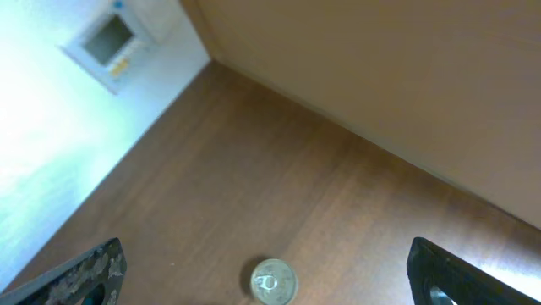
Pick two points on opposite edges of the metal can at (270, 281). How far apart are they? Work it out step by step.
Actual size ~ 7.7 cm
Endpoints: (250, 281), (297, 281)
Size in the image = 297 - 250 = 47 px
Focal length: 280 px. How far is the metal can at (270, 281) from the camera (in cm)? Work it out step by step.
Distance = focal length * actual size / size in the image = 280 * 7.7 / 47 = 45.9 cm
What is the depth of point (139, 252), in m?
0.538
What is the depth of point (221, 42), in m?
0.620
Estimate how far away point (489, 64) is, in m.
0.285
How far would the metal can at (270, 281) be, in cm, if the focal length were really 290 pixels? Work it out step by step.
Distance = focal length * actual size / size in the image = 290 * 7.7 / 47 = 47.5 cm
